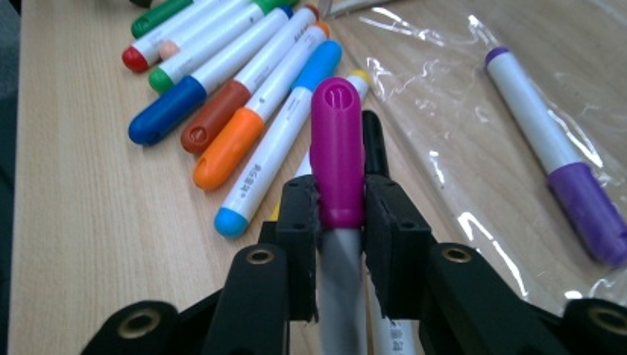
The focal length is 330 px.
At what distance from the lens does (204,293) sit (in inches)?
5.55

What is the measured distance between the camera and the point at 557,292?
0.460 feet

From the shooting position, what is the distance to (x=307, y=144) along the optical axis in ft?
0.59

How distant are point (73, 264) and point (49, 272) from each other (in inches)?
0.40

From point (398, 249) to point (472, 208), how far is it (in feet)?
0.35

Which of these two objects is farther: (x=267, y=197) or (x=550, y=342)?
(x=267, y=197)

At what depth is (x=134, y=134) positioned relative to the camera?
16.9cm

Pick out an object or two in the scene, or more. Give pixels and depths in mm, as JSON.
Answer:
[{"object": "pink marker", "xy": [336, 140], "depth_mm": 102}]

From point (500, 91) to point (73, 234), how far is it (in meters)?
0.24

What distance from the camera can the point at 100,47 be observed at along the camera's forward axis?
0.22 m

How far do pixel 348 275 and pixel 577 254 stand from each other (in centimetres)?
12.7

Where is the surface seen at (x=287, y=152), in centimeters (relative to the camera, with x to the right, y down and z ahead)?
(-1.3, -1.3, 16.8)

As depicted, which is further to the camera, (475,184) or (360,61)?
(360,61)

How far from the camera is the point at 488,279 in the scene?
2.36 inches

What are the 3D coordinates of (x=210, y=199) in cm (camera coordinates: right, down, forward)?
(-5.1, 1.1, 16.4)

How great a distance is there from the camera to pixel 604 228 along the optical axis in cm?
14.0

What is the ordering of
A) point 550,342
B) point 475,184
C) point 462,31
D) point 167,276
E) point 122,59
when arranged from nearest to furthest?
point 550,342
point 167,276
point 475,184
point 122,59
point 462,31

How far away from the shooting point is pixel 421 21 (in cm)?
23.5
